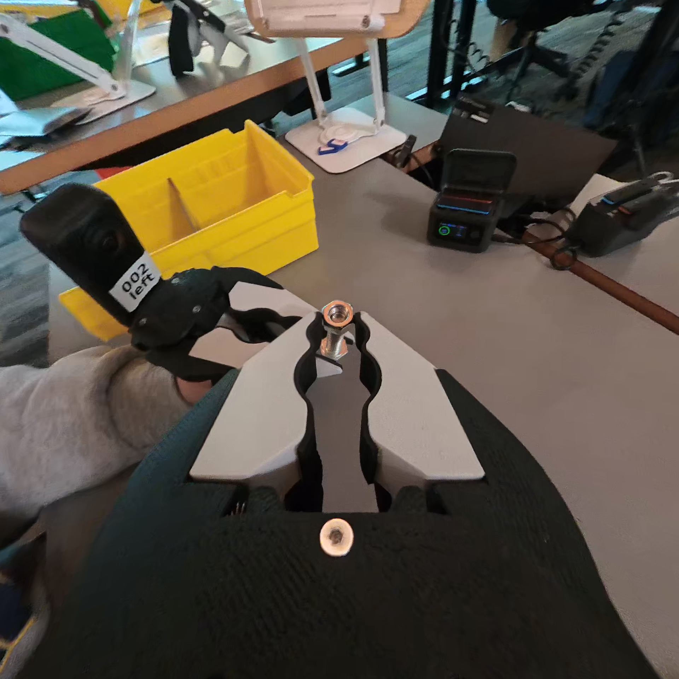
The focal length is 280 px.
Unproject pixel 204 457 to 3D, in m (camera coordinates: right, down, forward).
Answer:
(-0.032, 0.028, 0.068)

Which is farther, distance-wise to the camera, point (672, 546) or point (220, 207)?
point (220, 207)

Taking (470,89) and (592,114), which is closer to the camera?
(592,114)

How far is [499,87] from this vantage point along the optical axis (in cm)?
196.2

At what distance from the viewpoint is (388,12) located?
369 millimetres

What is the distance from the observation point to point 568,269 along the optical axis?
327 mm

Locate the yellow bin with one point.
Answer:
[220, 213]

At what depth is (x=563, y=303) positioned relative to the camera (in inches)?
11.89

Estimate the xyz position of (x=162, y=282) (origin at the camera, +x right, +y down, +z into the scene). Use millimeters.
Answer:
(-142, -46, 229)

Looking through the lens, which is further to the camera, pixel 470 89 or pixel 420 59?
pixel 420 59

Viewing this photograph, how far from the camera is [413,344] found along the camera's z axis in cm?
30.4

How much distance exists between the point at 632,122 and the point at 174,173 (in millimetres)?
1725

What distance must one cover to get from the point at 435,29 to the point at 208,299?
2.232 meters

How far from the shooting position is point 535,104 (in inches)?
70.09

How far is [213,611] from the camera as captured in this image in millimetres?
42

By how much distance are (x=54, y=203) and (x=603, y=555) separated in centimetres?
39.9

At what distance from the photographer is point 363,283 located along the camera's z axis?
14.17 inches

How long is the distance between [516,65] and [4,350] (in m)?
3.496
